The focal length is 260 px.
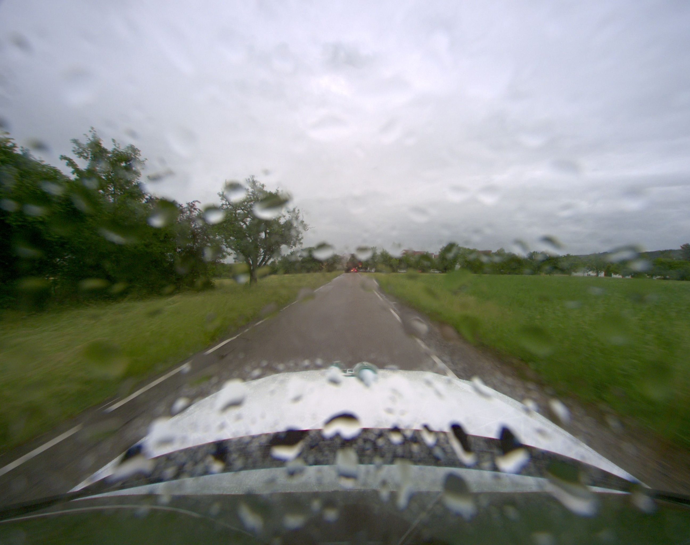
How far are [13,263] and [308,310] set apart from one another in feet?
39.4

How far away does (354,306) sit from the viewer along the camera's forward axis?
1046 cm

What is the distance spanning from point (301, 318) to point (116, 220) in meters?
12.3

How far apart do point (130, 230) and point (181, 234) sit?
12.7 feet

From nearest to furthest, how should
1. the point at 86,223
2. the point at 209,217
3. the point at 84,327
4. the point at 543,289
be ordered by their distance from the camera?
the point at 84,327 → the point at 86,223 → the point at 543,289 → the point at 209,217

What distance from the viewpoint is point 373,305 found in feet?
36.4

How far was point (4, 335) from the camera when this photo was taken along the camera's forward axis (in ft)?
19.8

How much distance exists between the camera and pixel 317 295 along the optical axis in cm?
1511

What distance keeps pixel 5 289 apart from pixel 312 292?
13.1m

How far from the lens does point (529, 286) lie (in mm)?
14126

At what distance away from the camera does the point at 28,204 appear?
7.75 m

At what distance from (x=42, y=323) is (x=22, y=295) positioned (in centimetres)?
362

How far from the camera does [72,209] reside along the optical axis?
9.46 metres

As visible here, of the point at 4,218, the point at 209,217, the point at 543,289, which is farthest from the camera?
the point at 209,217

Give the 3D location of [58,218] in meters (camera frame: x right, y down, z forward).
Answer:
(-9.38, -1.67, 8.30)

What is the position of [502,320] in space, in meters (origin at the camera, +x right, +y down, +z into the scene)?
(3.67, 1.16, 6.19)

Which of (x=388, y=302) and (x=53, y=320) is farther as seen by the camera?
(x=388, y=302)

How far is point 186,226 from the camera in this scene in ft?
51.5

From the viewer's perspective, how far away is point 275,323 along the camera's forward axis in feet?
24.4

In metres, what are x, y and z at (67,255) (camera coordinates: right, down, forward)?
(-13.60, -0.75, 12.43)

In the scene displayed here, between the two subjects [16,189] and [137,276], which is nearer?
[16,189]

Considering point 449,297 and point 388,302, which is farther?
point 388,302

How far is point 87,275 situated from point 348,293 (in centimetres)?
1323
